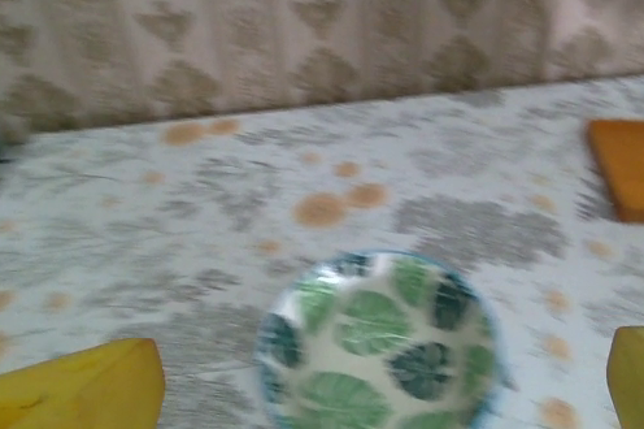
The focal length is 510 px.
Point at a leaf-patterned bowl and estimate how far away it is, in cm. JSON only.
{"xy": [377, 354], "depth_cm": 29.9}
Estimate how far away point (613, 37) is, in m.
0.546
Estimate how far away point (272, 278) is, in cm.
35.7
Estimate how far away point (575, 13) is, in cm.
52.2
